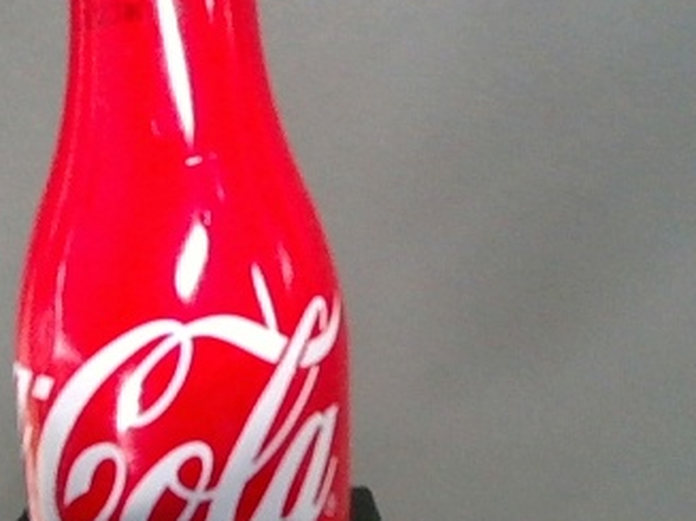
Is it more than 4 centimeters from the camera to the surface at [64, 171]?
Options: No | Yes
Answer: Yes
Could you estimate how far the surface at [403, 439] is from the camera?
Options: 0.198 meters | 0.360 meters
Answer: 0.360 meters
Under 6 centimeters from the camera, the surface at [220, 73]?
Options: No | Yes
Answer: No
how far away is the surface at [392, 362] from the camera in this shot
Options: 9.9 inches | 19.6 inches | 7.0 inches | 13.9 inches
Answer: 13.9 inches
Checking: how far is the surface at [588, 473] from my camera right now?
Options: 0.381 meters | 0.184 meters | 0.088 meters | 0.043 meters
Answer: 0.381 meters
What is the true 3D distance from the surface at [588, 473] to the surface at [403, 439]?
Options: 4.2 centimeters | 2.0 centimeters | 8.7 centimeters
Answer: 8.7 centimeters
